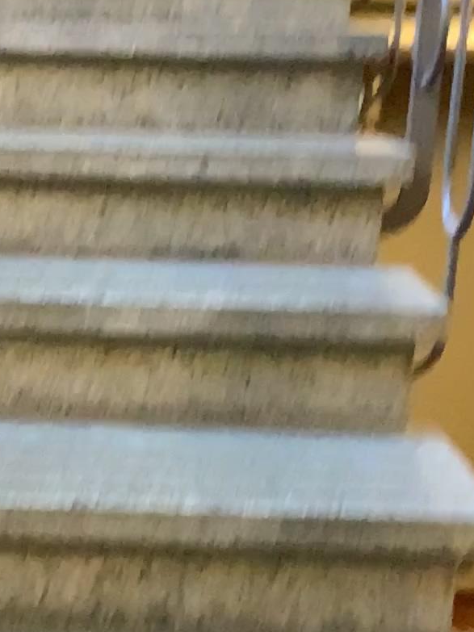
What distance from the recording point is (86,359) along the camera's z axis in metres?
1.66

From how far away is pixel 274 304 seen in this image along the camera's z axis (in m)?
1.73

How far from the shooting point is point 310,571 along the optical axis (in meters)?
1.43

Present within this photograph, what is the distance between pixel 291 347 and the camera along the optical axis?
5.53 ft

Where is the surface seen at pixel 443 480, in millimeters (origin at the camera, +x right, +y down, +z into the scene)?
(247, 199, 1573)

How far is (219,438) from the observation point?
1.62 meters

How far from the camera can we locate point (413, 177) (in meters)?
1.80

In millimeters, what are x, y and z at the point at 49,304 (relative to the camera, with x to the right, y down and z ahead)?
(-251, -15, 1720)

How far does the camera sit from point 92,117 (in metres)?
2.20

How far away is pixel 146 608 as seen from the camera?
140 cm

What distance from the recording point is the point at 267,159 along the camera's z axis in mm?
2064
